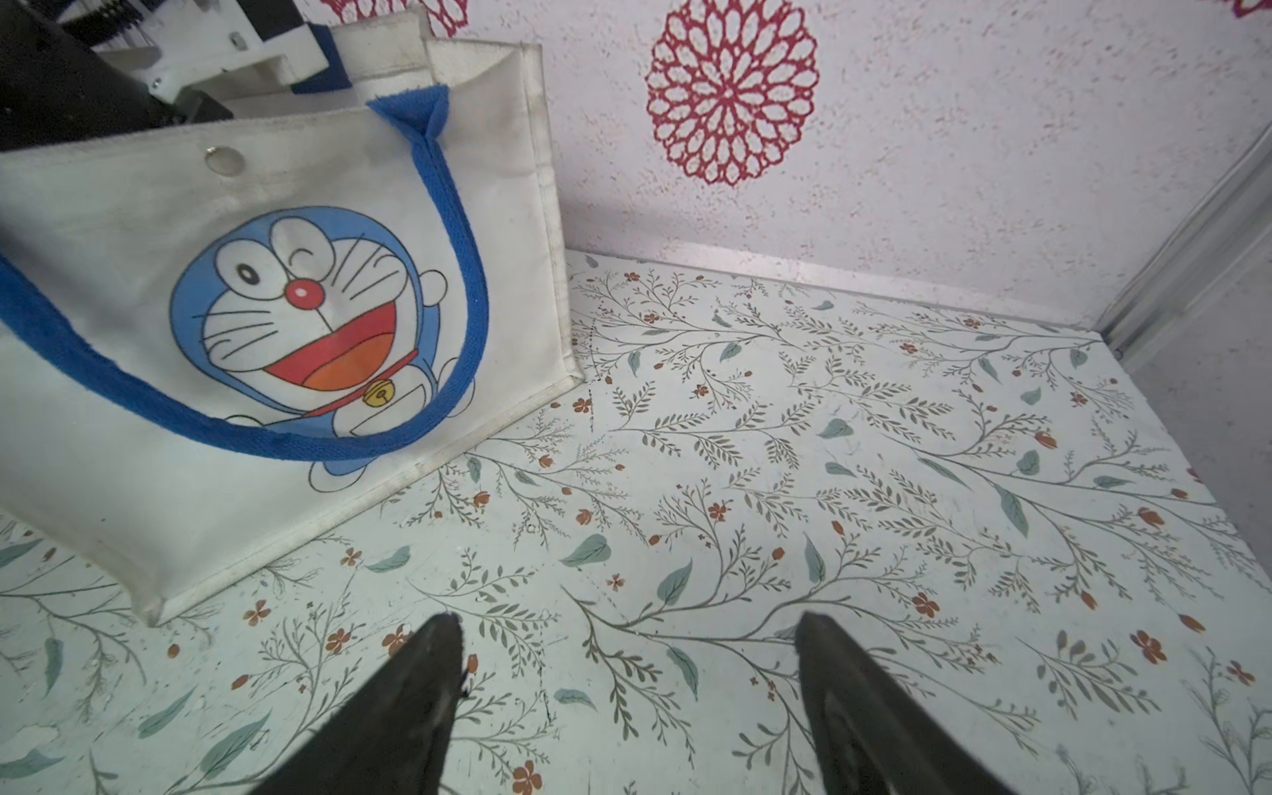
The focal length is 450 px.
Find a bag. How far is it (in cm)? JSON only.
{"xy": [307, 269], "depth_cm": 22.5}
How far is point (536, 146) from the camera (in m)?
0.282
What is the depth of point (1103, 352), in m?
0.453
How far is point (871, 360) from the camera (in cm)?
43.9
